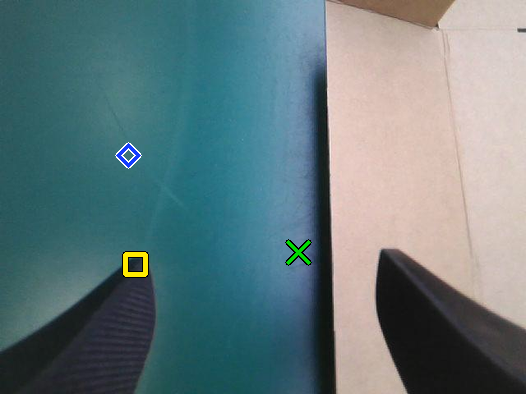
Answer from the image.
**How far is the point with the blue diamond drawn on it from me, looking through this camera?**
286 mm

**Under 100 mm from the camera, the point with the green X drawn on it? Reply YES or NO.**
NO

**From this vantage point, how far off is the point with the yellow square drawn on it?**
110 mm

